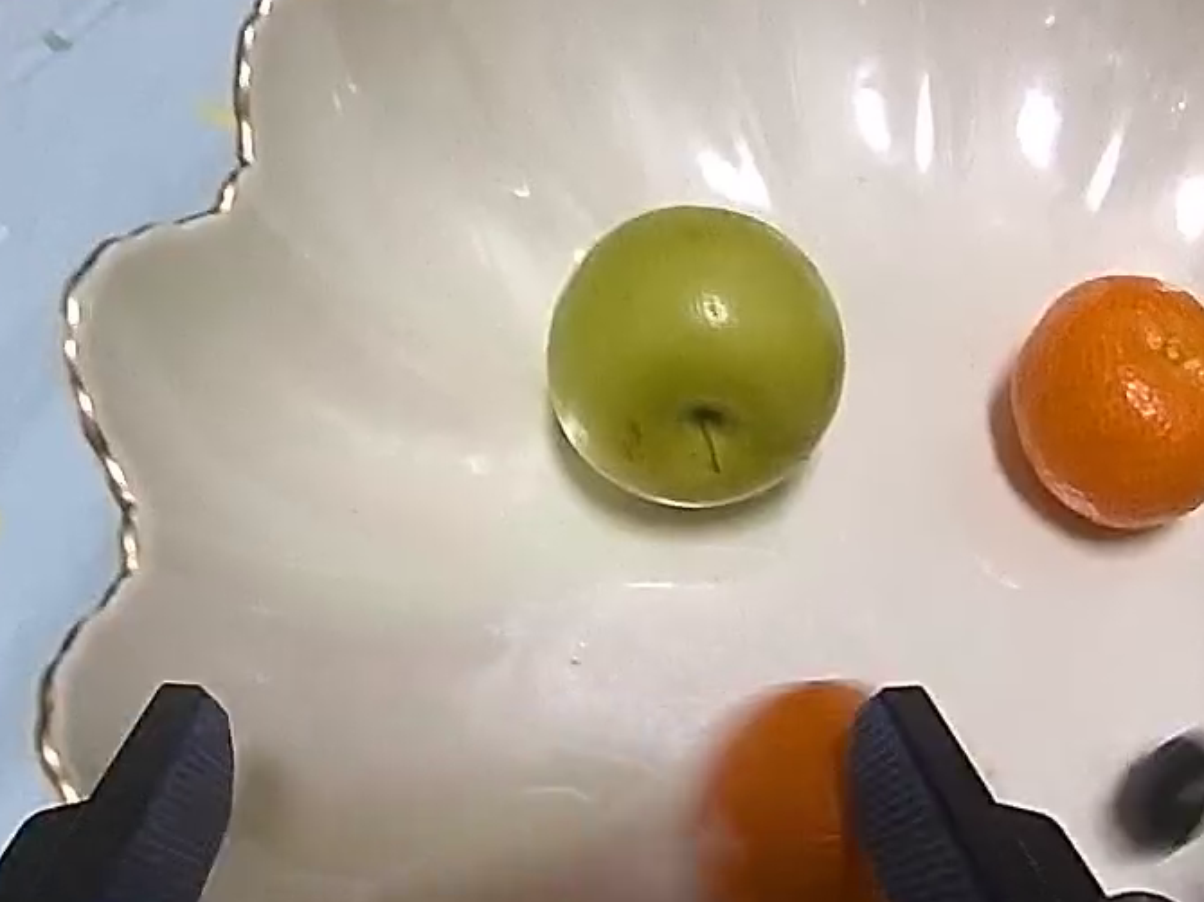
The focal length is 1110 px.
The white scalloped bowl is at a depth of 0.22 metres.
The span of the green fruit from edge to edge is 0.05 metres.
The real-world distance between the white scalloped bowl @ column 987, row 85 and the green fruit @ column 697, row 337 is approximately 0.11 metres.
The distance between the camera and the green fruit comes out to 0.16 metres.
